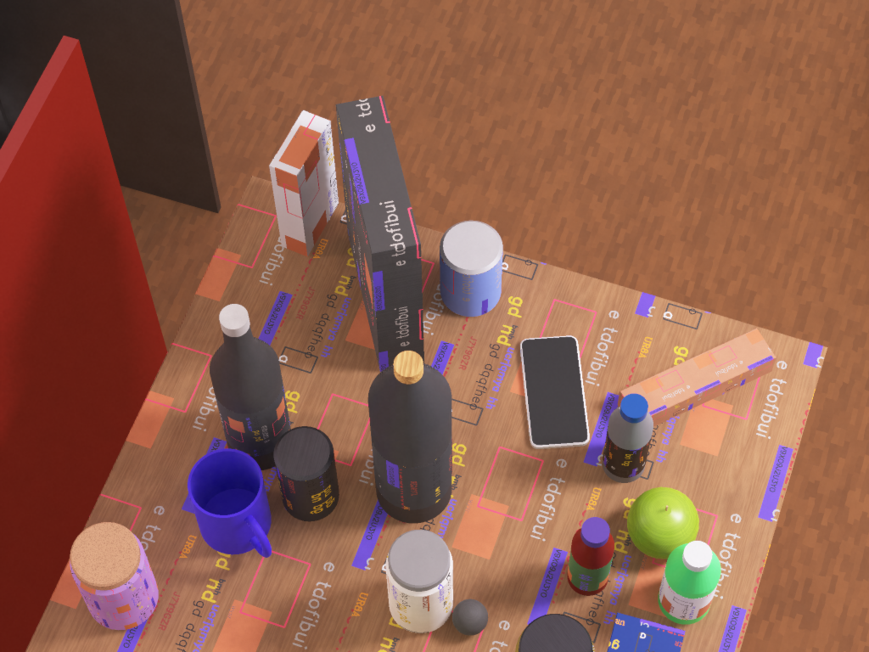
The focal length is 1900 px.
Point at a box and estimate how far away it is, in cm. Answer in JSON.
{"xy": [381, 229], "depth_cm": 203.2}
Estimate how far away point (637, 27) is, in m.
3.64
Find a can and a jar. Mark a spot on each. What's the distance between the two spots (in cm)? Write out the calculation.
Can: at (470, 268), depth ≈ 220.0 cm
Jar: at (420, 581), depth ≈ 198.4 cm
Offset in the image plane ≈ 33.8 cm
Depth offset = 220.0 - 198.4 = 21.6 cm
Total distance = √(offset in the image plane² + depth offset²) = √(33.8² + 21.6²) = 40.1 cm
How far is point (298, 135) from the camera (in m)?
2.21
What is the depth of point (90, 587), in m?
2.00
